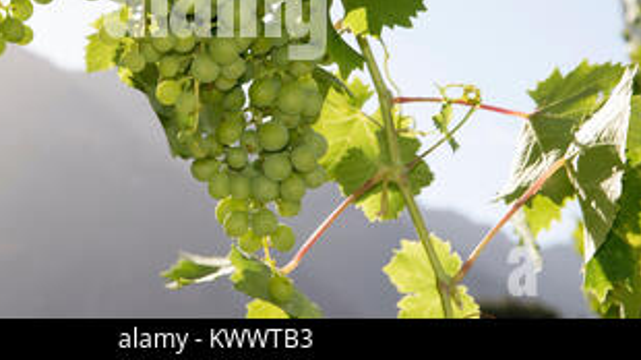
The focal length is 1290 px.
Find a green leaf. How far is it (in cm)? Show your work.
Location: (580, 141)
Endpoints: (586, 65), (586, 259)
Size in pixels = 259 − 65 = 194 px
Actual size ≈ 9.9 cm
Distance = focal length × actual size / size in pixels = 1290 × 9.9 / 194 = 65.8 cm
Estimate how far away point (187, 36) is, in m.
0.55
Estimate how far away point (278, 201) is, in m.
0.58
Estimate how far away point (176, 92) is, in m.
0.56
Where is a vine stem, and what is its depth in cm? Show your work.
Location: (402, 181)
Endpoints: (360, 36), (451, 317)
Size in pixels = √((451 − 360)² + (317 − 36)²) = 295 px
Actual size ≈ 13.5 cm
Distance = focal length × actual size / size in pixels = 1290 × 13.5 / 295 = 59.0 cm
